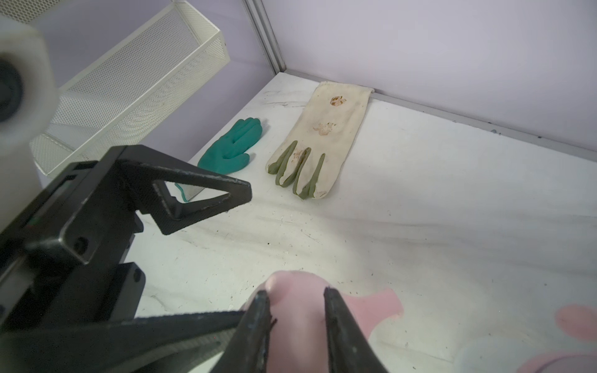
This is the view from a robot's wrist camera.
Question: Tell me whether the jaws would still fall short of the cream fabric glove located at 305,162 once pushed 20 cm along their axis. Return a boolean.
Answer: True

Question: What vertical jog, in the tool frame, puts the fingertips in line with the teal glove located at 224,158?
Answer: Down 7.1 cm.

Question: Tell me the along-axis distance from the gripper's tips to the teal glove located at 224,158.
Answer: Approximately 36.1 cm.

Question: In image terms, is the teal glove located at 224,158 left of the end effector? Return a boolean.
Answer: True

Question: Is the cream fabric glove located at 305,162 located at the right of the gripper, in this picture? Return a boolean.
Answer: True

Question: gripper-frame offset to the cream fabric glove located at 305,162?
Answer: Right 1.6 cm / down 4.9 cm / forward 28.6 cm.

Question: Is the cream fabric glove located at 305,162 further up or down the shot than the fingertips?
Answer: Up.

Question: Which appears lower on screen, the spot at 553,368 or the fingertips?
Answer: The spot at 553,368.

